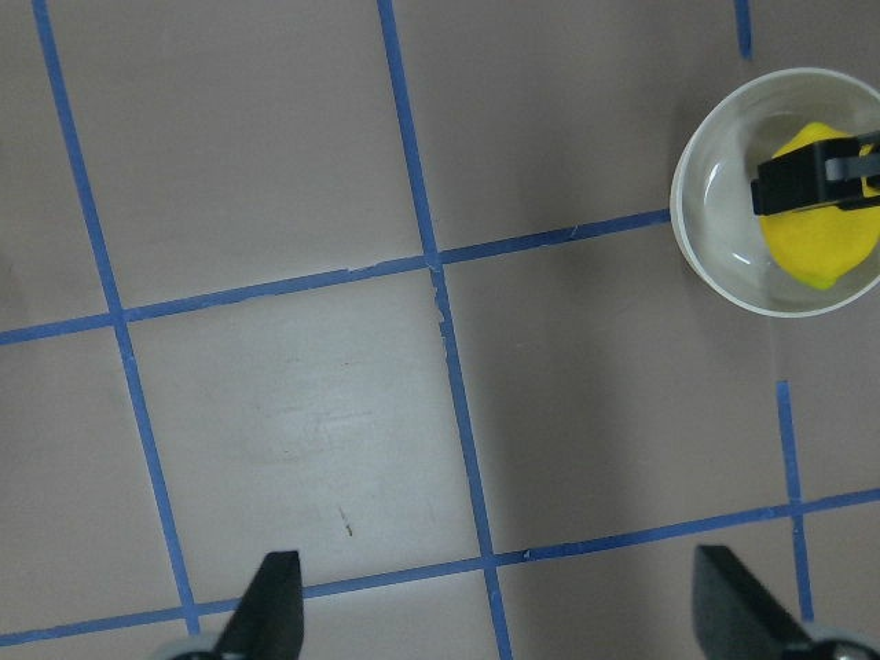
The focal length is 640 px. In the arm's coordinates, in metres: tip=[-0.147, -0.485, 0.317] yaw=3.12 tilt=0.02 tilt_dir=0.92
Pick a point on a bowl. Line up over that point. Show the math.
Bowl: at (717, 227)
Spot straight below the gripper: (466, 356)
Offset right in the image: about 0.181 m
Offset up in the image: about 0.093 m
Image right, in the arm's axes = (cos(yaw), sin(yaw)) = (cos(3.12), sin(3.12)) = (-1.000, 0.022)
Image up, in the arm's axes = (-sin(yaw), cos(yaw)) = (-0.022, -1.000)
Move = offset right * image right + offset up * image up = 0.181 * (-1.000, 0.022) + 0.093 * (-0.022, -1.000) = (-0.183, -0.089) m
Goal = tip + move = (-0.147, -0.485) + (-0.183, -0.089) = (-0.330, -0.574) m
Length of the move = sqrt((-0.183)^2 + (-0.089)^2) = 0.203 m
Lined up before moving (within 0.02 m)? 0.203 >= 0.02, so no
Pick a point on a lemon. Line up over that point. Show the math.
Lemon: at (817, 244)
Spot straight below the gripper: (466, 356)
Offset right in the image: about 0.223 m
Offset up in the image: about 0.080 m
Image right, in the arm's axes = (cos(yaw), sin(yaw)) = (cos(3.12), sin(3.12)) = (-1.000, 0.022)
Image up, in the arm's axes = (-sin(yaw), cos(yaw)) = (-0.022, -1.000)
Move = offset right * image right + offset up * image up = 0.223 * (-1.000, 0.022) + 0.080 * (-0.022, -1.000) = (-0.225, -0.075) m
Goal = tip + move = (-0.147, -0.485) + (-0.225, -0.075) = (-0.372, -0.560) m
Length of the move = sqrt((-0.225)^2 + (-0.075)^2) = 0.237 m
Lined up before moving (within 0.02 m)? 0.237 >= 0.02, so no
